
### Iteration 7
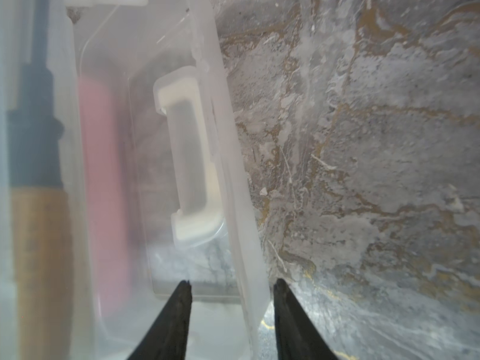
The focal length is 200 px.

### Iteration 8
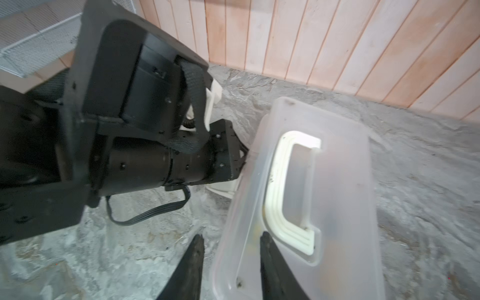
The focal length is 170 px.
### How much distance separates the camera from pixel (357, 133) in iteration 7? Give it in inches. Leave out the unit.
5.1

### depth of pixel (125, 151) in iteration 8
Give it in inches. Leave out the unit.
4.8

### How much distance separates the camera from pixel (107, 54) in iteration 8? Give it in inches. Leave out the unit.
3.2

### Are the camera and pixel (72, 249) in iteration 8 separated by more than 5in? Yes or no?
yes

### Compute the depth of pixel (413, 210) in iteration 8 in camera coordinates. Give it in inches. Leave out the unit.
12.0

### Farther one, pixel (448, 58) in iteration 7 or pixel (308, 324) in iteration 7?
pixel (448, 58) in iteration 7

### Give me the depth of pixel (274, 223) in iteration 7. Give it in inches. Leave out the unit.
5.9

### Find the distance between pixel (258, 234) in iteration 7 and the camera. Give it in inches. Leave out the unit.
6.1

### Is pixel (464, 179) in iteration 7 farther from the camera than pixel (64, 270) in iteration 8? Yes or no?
no

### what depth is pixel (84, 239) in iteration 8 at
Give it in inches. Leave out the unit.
11.4

